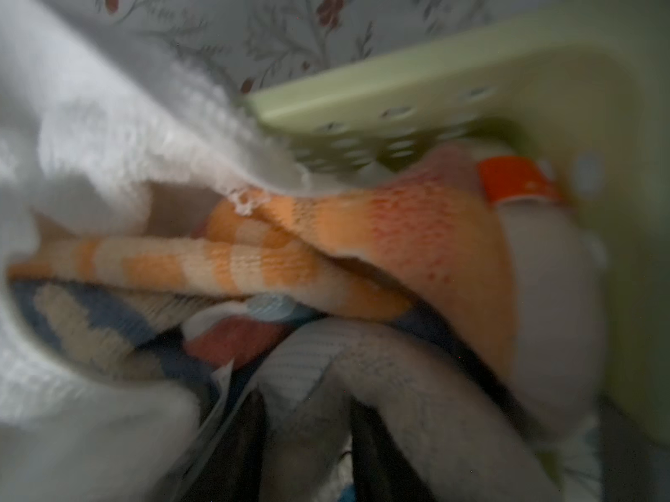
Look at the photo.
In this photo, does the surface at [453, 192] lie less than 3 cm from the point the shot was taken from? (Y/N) N
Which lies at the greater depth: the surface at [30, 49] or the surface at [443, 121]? The surface at [443, 121]
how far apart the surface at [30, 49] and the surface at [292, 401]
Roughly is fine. 10 cm
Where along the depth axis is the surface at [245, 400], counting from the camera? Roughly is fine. 8 cm
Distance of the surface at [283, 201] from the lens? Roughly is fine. 8 cm
